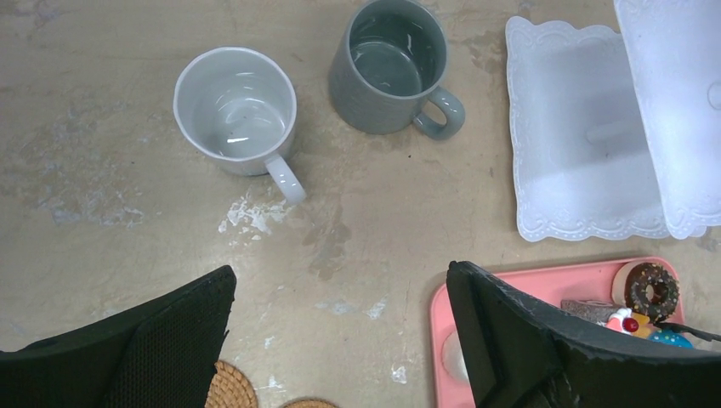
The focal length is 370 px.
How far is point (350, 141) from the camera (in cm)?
37.3
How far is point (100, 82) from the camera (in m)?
0.33
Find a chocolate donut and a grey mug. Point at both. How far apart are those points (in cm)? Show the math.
Chocolate donut: at (644, 291), depth ≈ 39.0 cm
Grey mug: at (386, 74), depth ≈ 38.1 cm
Offset in the image plane ≈ 36.2 cm
Depth offset = 39.0 - 38.1 = 0.9 cm
Distance = √(offset in the image plane² + depth offset²) = √(36.2² + 0.9²) = 36.2 cm
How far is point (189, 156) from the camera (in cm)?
34.2
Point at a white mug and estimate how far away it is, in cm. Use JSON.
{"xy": [234, 101], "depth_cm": 34.3}
